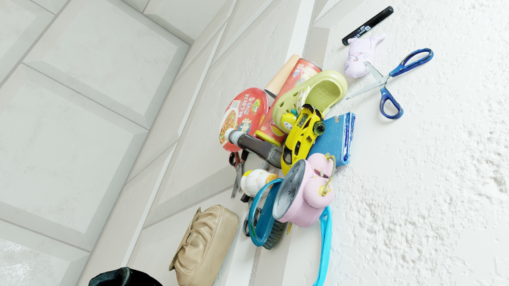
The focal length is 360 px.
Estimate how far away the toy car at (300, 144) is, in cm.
71.2
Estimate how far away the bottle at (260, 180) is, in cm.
81.5
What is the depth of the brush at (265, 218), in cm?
72.1
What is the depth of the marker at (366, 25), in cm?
81.0
